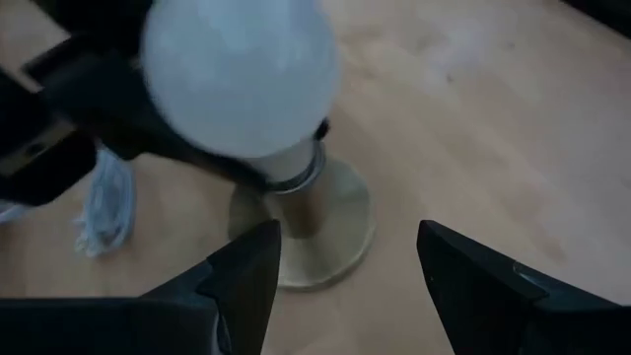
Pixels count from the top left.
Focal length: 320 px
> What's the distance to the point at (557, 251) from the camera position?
roughly 190mm
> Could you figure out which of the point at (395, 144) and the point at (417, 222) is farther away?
the point at (395, 144)
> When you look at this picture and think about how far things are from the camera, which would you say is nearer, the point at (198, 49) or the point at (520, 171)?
the point at (198, 49)
